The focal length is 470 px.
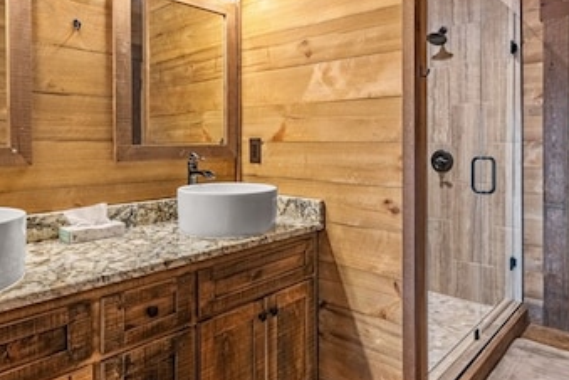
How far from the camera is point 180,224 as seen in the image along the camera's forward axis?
174 centimetres

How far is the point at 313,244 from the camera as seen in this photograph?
1.97 meters

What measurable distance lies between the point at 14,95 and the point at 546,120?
2868 mm

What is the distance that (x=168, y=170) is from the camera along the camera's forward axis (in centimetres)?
202

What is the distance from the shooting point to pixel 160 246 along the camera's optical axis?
5.13 feet

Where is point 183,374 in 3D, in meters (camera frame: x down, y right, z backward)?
(0.55, -0.31, -1.49)

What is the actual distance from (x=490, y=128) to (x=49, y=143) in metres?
2.50

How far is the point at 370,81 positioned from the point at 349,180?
0.40 metres

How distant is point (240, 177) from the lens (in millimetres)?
2274

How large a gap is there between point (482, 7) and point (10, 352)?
10.0 ft

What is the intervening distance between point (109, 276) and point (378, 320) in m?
1.04

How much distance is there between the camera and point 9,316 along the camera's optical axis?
1.11 metres

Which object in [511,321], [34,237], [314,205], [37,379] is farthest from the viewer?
[511,321]

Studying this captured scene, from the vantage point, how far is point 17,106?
1544 mm

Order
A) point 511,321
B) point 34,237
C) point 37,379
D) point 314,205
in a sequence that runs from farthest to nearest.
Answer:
1. point 511,321
2. point 314,205
3. point 34,237
4. point 37,379

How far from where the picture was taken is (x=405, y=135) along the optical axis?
1.68 meters

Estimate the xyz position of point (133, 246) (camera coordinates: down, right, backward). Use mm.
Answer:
(177, -494, -1563)

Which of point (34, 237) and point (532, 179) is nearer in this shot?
point (34, 237)

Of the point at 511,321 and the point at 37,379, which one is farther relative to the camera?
the point at 511,321

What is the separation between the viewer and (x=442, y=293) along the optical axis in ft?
10.5

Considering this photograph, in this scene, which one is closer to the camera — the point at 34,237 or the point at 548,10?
the point at 34,237

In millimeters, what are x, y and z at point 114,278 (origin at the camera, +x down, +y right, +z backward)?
(228, -450, -1277)

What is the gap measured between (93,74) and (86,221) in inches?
21.5
